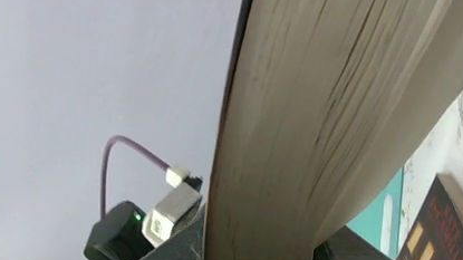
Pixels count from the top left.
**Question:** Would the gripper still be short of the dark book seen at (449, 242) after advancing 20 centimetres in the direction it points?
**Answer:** no

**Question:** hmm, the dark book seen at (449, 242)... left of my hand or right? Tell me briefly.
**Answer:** The lateral correction needed for the dark book seen at (449, 242) is to the right.

